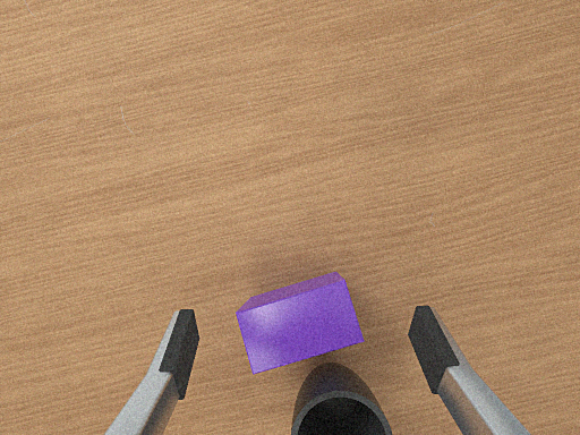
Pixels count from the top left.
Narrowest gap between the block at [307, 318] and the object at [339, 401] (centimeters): 1.9 cm
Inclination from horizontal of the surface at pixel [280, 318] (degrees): 0°
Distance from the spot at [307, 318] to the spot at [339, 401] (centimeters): 9.4 cm
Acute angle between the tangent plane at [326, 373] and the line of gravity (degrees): 6°
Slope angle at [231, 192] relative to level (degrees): 0°
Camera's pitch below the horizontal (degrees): 85°
